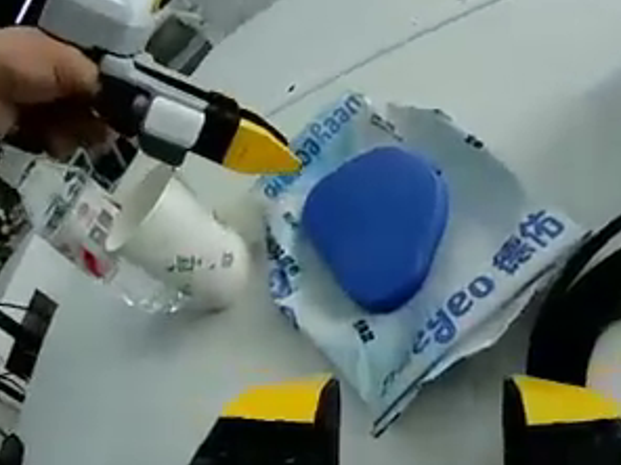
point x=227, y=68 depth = 794 millimetres
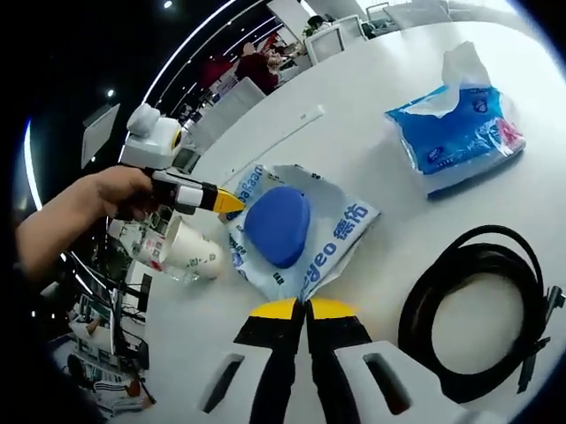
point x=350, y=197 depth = 156 millimetres
